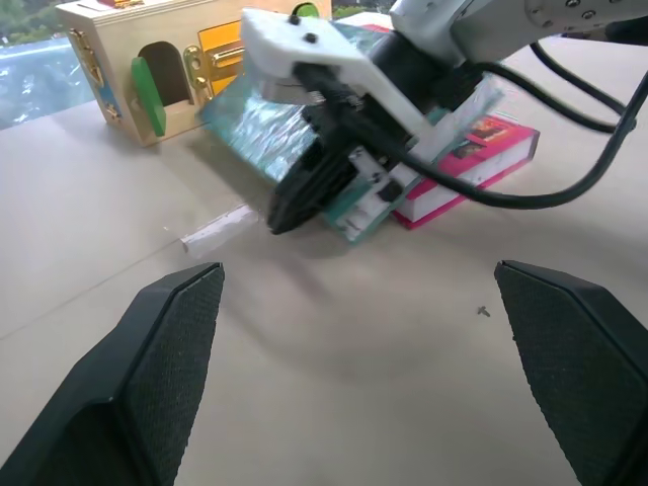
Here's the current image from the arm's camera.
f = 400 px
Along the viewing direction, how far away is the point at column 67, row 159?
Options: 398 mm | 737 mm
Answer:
398 mm
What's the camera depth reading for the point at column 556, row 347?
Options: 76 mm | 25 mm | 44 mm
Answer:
76 mm
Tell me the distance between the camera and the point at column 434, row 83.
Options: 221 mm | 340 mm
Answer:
221 mm
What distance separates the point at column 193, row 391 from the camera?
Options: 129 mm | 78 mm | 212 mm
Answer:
78 mm
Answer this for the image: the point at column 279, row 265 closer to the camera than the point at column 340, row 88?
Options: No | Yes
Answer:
No
